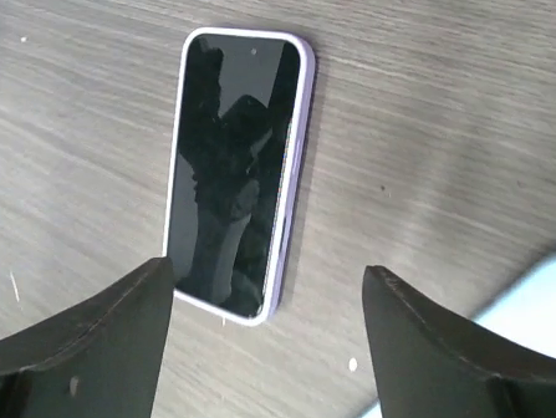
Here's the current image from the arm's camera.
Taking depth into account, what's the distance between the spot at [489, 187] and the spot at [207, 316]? 173 mm
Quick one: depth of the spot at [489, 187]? 209 mm
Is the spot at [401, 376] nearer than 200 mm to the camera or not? Yes
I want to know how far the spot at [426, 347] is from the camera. 89 mm
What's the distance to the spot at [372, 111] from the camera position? 228 mm
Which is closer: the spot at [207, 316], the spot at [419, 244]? The spot at [419, 244]
